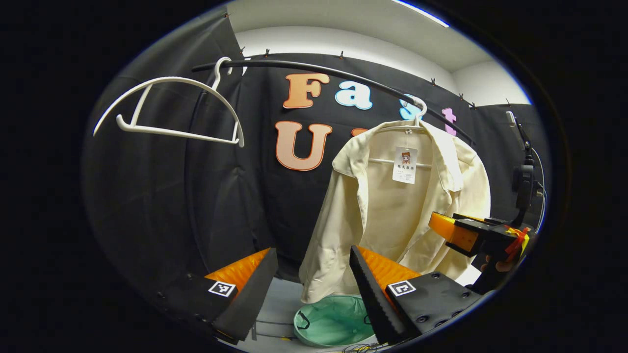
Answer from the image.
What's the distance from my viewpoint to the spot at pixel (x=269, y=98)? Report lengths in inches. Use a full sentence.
The depth of the spot at pixel (x=269, y=98) is 34.2 in.

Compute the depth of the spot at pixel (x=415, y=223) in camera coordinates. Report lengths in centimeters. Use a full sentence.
Seen from the camera, the spot at pixel (x=415, y=223) lies at a depth of 28.4 cm.

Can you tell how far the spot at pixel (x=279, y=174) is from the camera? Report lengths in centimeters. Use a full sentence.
The spot at pixel (x=279, y=174) has a depth from the camera of 92.5 cm.

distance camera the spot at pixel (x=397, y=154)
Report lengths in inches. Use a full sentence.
The range from the camera to the spot at pixel (x=397, y=154) is 12.3 in.

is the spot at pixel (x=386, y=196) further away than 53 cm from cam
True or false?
false

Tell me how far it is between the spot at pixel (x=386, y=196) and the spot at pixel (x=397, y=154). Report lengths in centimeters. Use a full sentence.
The spot at pixel (x=386, y=196) and the spot at pixel (x=397, y=154) are 11.0 cm apart.

